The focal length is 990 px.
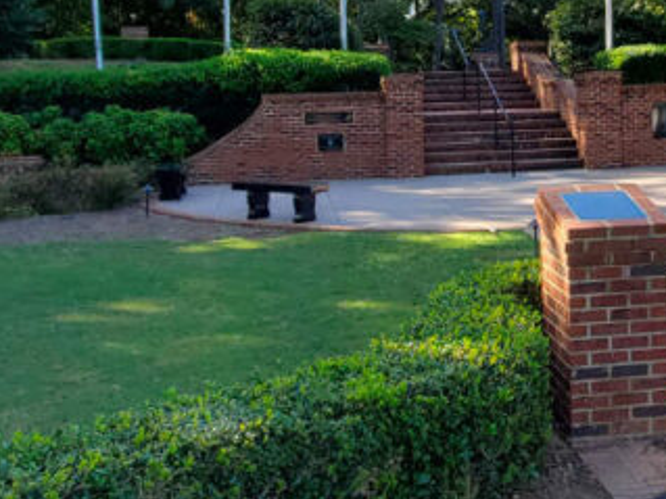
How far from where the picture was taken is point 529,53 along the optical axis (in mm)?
23064

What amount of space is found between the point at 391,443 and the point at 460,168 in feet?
44.0

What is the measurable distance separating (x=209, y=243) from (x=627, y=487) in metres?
7.30

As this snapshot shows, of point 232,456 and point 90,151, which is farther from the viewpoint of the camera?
point 90,151

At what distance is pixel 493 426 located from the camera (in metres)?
4.22

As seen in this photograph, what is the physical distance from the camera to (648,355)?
484 cm

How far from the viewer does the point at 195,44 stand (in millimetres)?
28475

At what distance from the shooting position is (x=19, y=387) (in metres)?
6.28

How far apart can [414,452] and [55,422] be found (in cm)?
220

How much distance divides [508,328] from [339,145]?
12402mm

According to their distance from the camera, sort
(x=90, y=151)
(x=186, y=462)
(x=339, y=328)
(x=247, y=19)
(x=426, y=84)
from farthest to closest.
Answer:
(x=247, y=19), (x=426, y=84), (x=90, y=151), (x=339, y=328), (x=186, y=462)

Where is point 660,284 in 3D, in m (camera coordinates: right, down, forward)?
(1.59, 0.19, 4.70)

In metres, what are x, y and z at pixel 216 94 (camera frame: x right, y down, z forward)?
(-1.81, -2.61, 17.53)

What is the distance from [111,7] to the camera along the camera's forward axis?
34.6 metres

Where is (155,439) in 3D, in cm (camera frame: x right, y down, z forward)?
(-56, 63, 375)

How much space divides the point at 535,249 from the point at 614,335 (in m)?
4.32

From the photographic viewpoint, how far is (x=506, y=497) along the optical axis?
14.5ft

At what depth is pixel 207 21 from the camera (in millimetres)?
34996

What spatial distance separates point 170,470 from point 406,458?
950 millimetres

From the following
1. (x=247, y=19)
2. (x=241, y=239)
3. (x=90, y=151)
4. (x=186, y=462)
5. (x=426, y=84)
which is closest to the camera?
(x=186, y=462)

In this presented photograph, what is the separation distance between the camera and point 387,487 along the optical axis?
3.95 m

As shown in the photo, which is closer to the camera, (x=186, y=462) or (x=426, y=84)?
(x=186, y=462)
